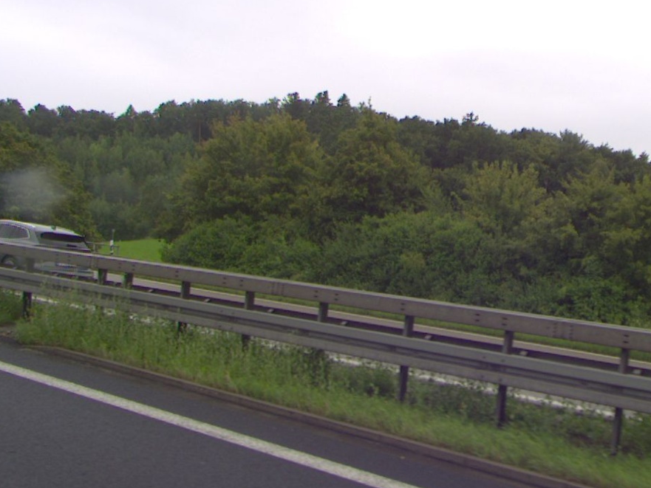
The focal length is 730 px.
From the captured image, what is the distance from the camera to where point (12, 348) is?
36.4ft

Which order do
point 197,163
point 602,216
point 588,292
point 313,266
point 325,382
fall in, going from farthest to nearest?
point 197,163
point 313,266
point 602,216
point 588,292
point 325,382

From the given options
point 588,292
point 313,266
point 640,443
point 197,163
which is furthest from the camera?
point 197,163

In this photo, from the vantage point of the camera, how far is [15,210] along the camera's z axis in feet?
181

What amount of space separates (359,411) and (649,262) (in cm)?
2200

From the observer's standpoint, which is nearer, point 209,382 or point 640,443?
point 640,443

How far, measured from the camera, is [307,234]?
34798mm

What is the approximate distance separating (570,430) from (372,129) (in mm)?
27349

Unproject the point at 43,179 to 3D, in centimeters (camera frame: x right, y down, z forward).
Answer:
(-1965, -425, 5769)

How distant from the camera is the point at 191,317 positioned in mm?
10370

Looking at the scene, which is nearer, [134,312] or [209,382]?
[209,382]

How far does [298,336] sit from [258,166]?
103ft

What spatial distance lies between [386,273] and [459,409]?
21.2 meters

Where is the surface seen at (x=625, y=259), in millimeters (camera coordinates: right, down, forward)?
(10631, 459, 24579)

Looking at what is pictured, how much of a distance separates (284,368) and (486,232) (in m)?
21.4

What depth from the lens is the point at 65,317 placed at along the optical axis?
11141mm

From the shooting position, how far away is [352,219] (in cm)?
3298

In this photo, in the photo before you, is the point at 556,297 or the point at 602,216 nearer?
the point at 556,297

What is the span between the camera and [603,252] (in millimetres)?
25411

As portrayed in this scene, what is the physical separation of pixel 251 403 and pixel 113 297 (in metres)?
4.10

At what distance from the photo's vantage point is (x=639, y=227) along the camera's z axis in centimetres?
2520

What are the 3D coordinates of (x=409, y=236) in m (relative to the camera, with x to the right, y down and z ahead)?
(3.40, -0.30, 29.27)

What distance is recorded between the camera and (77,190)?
58816mm
